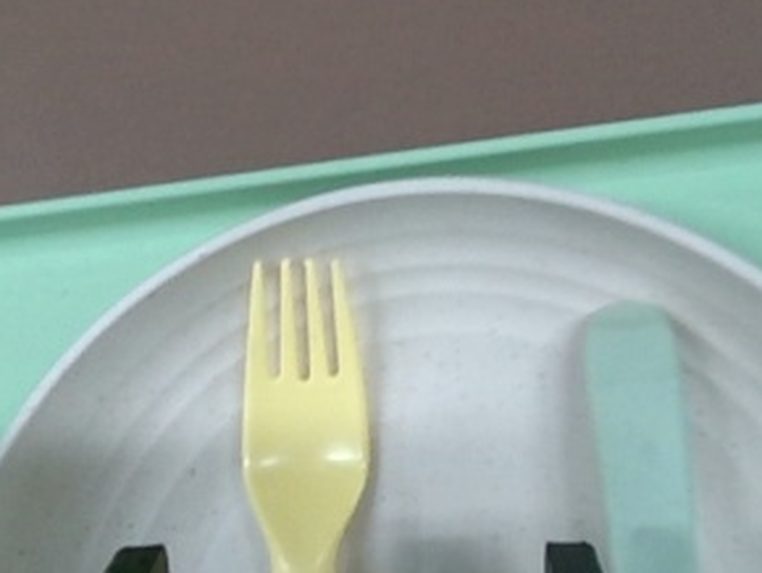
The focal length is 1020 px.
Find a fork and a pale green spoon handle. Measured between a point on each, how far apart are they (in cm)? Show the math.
Fork: pixel (306, 453), depth ~ 20.2 cm
Pale green spoon handle: pixel (639, 453), depth ~ 18.3 cm
Gap in the image plane ~ 6.2 cm
Depth gap = 20.2 - 18.3 = 1.9 cm
Straight-line distance = sqrt(gap in the image plane**2 + depth gap**2) = sqrt(6.2**2 + 1.9**2) = 6.5 cm
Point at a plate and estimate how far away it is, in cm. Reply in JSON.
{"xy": [474, 348], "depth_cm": 20.7}
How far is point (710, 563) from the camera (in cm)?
19.6
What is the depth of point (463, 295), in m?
0.207
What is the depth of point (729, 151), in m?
0.210
